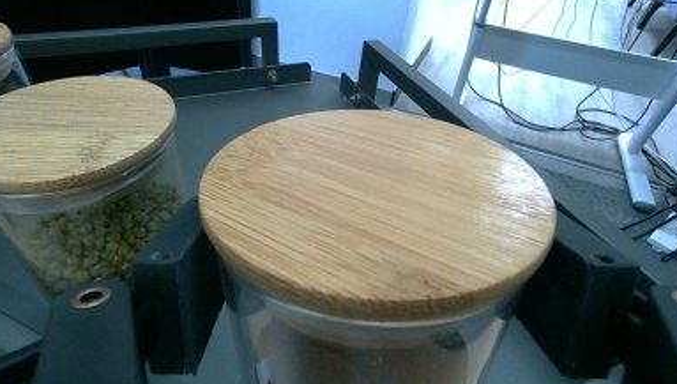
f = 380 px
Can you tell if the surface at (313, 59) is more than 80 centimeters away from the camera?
yes
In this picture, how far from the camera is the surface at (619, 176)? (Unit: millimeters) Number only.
1528
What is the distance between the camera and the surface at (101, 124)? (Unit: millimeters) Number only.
123
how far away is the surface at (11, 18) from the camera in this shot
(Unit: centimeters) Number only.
102.0
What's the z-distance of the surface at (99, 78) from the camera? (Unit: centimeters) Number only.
14.8
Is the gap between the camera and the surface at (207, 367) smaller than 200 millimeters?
yes
